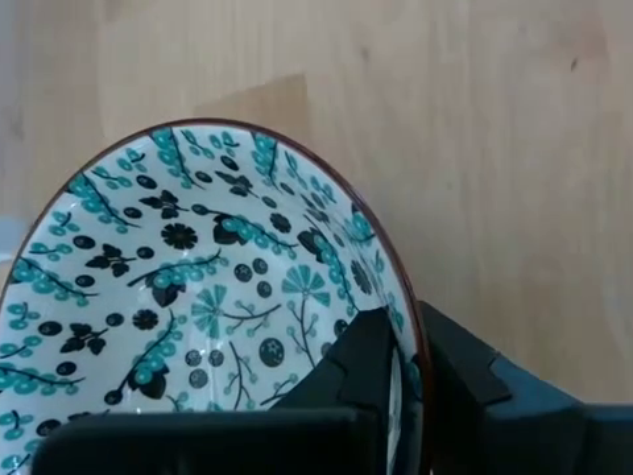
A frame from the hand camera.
What is the distance between the camera and pixel (165, 396), in centimeters? Return JSON.
Answer: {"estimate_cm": 13.6}
What is the distance between the camera and pixel (195, 112), in centimeters? Return JSON.
Answer: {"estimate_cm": 16.6}
What is the distance between the camera and pixel (385, 53), in centimeters? Return JSON.
Answer: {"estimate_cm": 13.6}
What is the distance between the camera and pixel (282, 298), in centimeters? Return JSON.
Answer: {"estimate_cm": 13.1}
